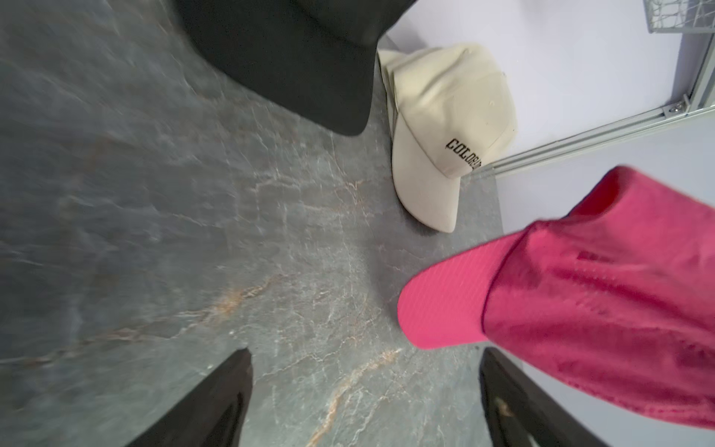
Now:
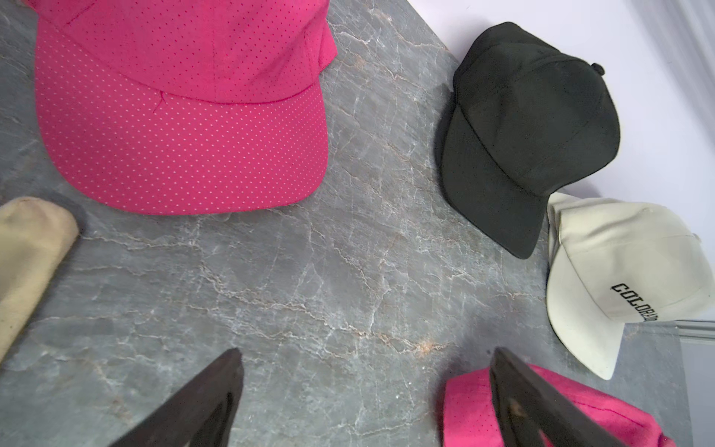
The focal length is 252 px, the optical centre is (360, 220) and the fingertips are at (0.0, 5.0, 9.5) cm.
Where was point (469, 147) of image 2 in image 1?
out of view
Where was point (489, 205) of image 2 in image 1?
[283, 62]
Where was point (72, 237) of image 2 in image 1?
out of view
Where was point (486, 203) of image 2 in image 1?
[277, 60]
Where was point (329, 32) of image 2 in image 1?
out of view
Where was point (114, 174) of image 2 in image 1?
out of view
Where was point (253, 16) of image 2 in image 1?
out of view
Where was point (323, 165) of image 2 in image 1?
out of view
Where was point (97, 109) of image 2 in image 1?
out of view
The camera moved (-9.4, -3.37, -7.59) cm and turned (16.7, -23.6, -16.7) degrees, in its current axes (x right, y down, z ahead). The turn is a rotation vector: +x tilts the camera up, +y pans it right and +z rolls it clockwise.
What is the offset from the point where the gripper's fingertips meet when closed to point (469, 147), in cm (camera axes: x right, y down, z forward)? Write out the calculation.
In image 1: out of view, so can't triangulate
Depth ≈ 28.7 cm
Right of the camera ≈ 12.5 cm
Down from the camera ≈ -7.8 cm
From the fingertips = (right, down, depth) - fingertips = (12.5, -7.8, 28.7) - (0.0, 5.0, 9.5) = (12.5, -12.8, 19.2) cm
Between the fingers? no
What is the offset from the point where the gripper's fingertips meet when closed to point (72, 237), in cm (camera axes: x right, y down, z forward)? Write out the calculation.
In image 1: out of view, so can't triangulate
Depth ≈ 13.5 cm
Right of the camera = (x - centre x) · depth / focal length = (72 - 360) · 13.5 / 252 = -15.4 cm
Down from the camera = (y - centre y) · depth / focal length = (237 - 220) · 13.5 / 252 = 0.9 cm
From the fingertips = (right, down, depth) - fingertips = (-15.4, 0.9, 13.5) - (0.0, 5.0, 9.5) = (-15.4, -4.1, 4.0) cm
Between the fingers? no
